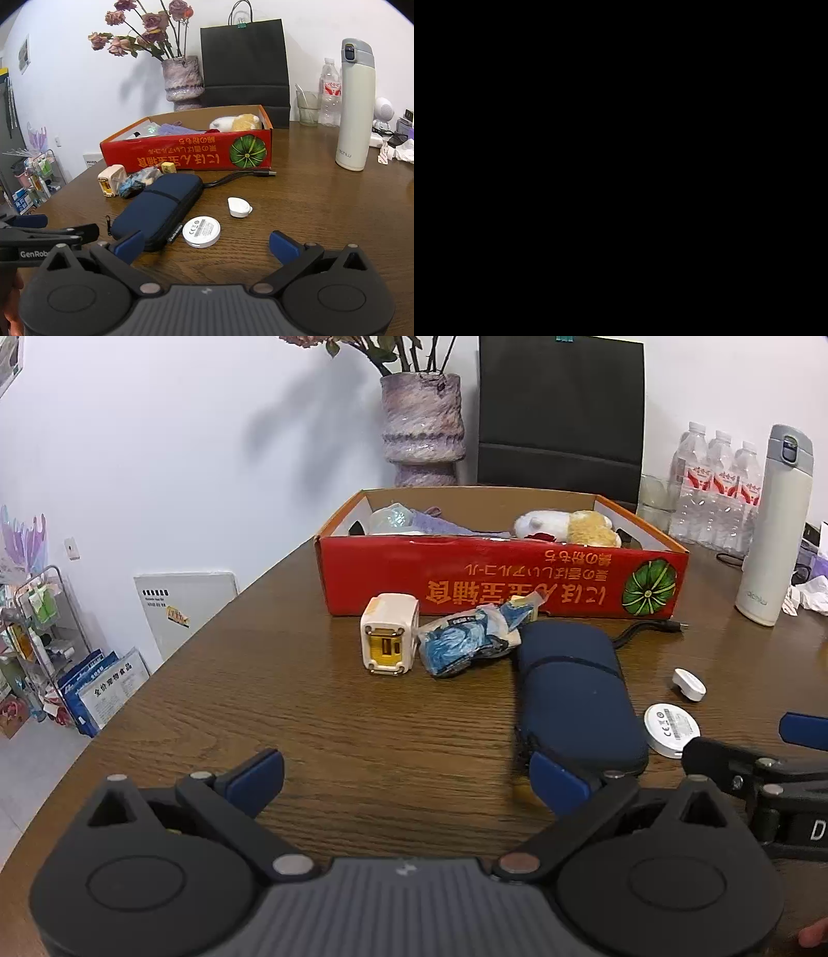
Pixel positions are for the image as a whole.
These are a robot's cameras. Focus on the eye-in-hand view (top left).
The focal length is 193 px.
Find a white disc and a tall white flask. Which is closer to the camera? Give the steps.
White disc: at (202, 231), depth ≈ 19.7 cm
Tall white flask: at (354, 108), depth ≈ 22.1 cm
Compare the depths: 19.7 < 22.1
Closer: white disc
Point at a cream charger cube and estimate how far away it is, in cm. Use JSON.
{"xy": [111, 181], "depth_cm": 28.1}
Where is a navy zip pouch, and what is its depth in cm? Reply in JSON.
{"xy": [157, 207], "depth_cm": 21.1}
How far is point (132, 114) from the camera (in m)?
0.805
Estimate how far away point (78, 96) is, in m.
0.868
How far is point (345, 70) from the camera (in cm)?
20.4
